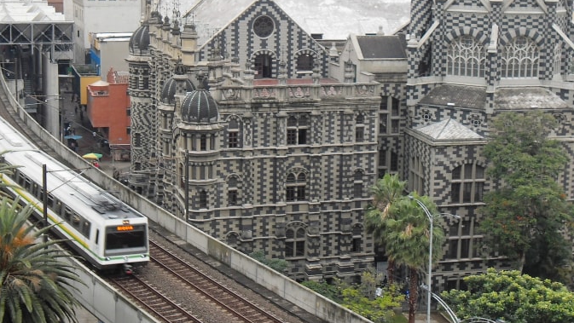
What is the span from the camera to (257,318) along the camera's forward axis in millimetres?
58038

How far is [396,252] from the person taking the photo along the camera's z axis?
77.7 meters

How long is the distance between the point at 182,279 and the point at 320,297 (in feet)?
34.4

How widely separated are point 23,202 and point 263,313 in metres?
23.6

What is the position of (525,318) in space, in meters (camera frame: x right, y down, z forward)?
(12.10, 7.95, 56.77)

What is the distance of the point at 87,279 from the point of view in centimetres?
5992

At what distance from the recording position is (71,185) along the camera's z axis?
70.8m

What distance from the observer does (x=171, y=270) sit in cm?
6615

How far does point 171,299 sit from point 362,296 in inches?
809

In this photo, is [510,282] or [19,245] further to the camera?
[510,282]

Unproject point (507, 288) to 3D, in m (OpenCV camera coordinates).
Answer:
(11.78, 6.80, 59.95)

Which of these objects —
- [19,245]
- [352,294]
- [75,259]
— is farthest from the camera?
[352,294]

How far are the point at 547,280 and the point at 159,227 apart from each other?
2687 cm

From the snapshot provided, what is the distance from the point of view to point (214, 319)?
191ft

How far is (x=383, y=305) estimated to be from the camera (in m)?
73.8

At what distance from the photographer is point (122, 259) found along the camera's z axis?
209 ft

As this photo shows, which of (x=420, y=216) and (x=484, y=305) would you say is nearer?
(x=484, y=305)

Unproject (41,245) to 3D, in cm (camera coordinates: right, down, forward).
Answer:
(-1096, 377, 5024)

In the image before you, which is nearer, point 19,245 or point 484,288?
point 19,245

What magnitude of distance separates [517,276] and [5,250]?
27.3 meters

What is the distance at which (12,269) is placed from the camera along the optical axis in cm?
4970

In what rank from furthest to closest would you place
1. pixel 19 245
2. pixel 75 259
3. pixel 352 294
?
pixel 352 294, pixel 75 259, pixel 19 245

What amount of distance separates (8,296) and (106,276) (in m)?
15.5
